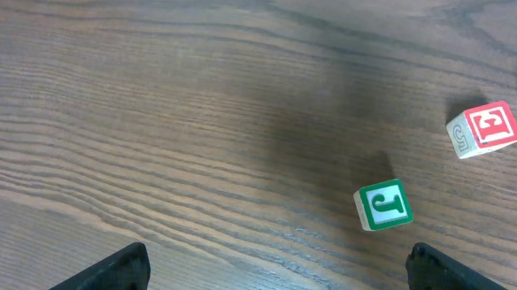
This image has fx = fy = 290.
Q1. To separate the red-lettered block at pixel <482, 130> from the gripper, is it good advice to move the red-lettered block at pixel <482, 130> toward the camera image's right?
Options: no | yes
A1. yes

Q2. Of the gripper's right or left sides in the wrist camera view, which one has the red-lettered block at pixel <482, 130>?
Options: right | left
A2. right

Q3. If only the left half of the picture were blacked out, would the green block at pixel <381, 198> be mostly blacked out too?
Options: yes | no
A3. no

